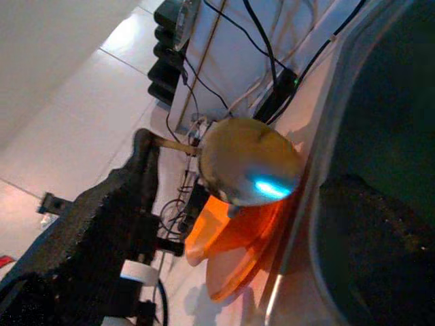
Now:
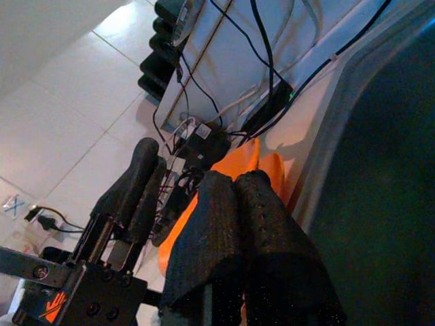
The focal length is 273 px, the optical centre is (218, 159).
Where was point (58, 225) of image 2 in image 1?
hidden
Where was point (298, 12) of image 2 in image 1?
[291, 0]
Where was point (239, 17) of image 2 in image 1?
[235, 14]
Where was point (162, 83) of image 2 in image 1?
[170, 88]
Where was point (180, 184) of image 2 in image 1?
[199, 182]
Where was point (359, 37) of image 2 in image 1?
[355, 13]
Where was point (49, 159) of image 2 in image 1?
[76, 174]
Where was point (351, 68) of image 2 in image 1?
[349, 46]
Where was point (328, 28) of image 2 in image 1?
[323, 10]
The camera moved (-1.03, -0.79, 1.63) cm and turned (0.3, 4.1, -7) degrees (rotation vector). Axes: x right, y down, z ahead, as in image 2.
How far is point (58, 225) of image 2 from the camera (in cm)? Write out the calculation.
Match in image 1: hidden, so can't triangulate
Depth by eye ≈ 74.1 cm
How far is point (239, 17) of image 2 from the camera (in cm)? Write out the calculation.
Match in image 1: (235, 14)
Lens distortion: small
With the camera's turn undone = (235, 14) rotated by (-0.3, -4.1, 7) degrees = (233, 18)
Parallax in x = 233 - 239 = -6 px, too small to triangulate
Depth by eye ≈ 46.4 cm
